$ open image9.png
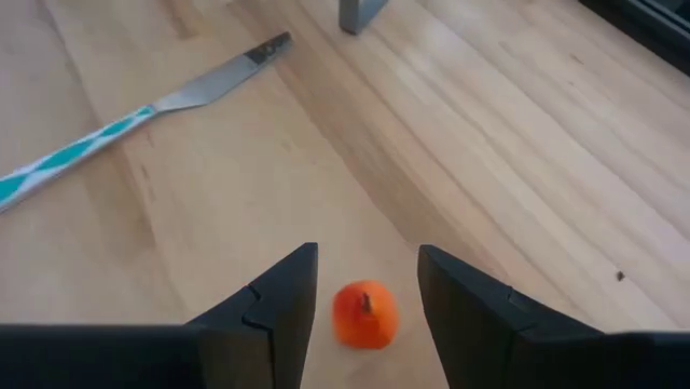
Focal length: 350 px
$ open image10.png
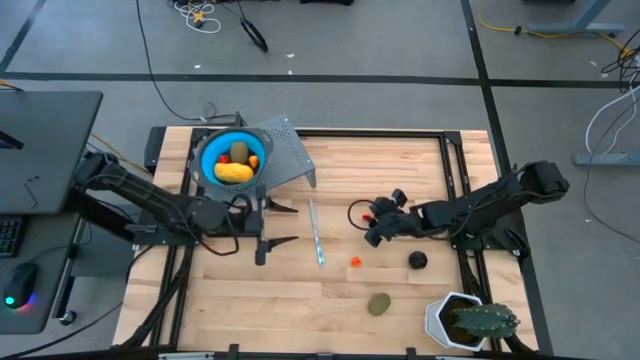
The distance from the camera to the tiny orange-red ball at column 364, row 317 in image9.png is 143 millimetres.
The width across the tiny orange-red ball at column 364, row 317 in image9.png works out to 29 millimetres.
